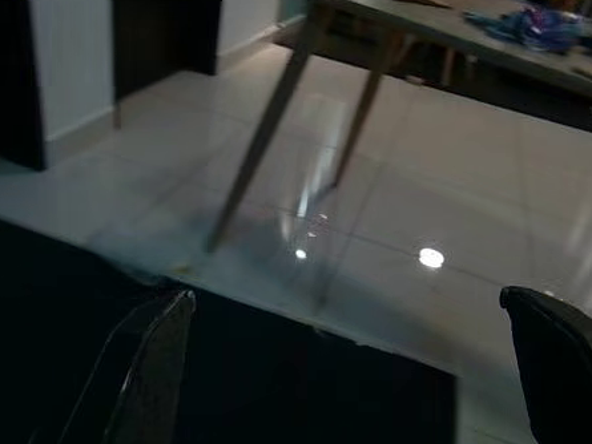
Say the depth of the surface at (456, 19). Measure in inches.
37.4 inches

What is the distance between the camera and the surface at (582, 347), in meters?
0.080 meters

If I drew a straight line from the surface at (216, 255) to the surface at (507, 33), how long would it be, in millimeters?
807 millimeters

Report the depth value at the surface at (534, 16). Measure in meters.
0.879 meters

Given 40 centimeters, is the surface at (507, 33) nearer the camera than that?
No

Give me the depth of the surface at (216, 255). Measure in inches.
52.4 inches

